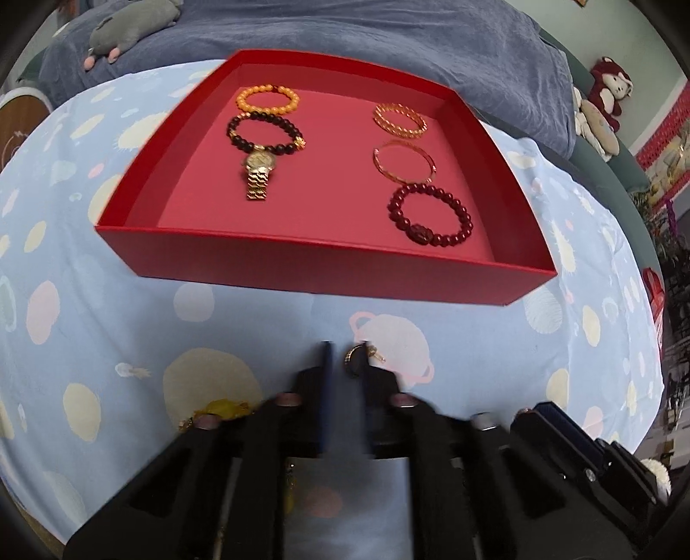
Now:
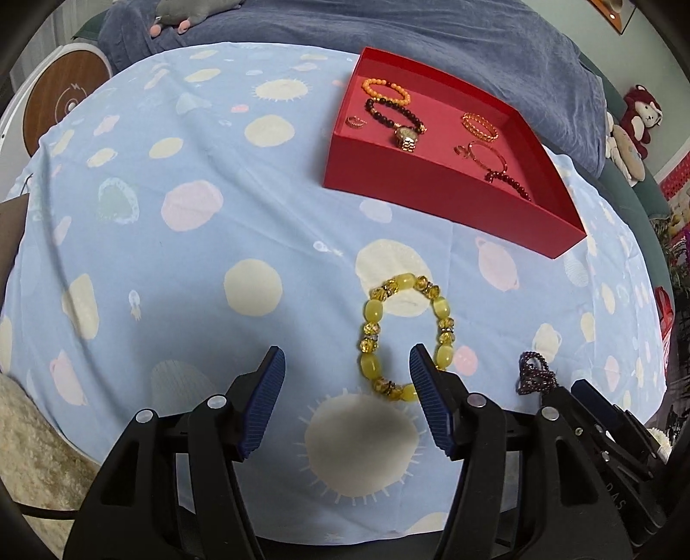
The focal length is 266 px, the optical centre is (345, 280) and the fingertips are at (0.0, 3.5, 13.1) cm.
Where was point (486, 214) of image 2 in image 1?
[373, 281]
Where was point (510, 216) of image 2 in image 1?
[418, 276]
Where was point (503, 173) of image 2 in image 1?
[426, 183]
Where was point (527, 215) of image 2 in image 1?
[448, 271]
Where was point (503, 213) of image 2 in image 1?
[403, 276]
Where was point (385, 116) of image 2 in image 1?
[244, 139]
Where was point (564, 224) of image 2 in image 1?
[516, 269]
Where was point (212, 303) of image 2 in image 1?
[60, 424]
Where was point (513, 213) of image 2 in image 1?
[421, 272]
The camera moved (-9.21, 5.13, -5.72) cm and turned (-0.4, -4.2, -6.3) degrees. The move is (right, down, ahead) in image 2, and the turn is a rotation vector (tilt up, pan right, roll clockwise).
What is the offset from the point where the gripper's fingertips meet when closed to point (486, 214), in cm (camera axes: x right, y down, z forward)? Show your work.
Match in image 1: (373, 281)
Lens distortion: too large to triangulate
Estimated depth ≈ 17.9 cm
Right of the camera ≈ 10.8 cm
Down from the camera ≈ -5.1 cm
From the fingertips = (right, down, depth) - fingertips = (10.8, -5.1, 17.9) - (0.0, 3.5, 13.1) = (10.8, -8.6, 4.8) cm
Would the fingertips close on that exact spot? no
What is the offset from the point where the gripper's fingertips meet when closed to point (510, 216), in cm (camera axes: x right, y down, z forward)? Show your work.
Match in image 1: (418, 276)
Lens distortion: too large to triangulate
Estimated depth ≈ 17.4 cm
Right of the camera ≈ 12.9 cm
Down from the camera ≈ -5.0 cm
From the fingertips = (right, down, depth) - fingertips = (12.9, -5.0, 17.4) - (0.0, 3.5, 13.1) = (12.9, -8.5, 4.3) cm
Would the fingertips close on that exact spot? no
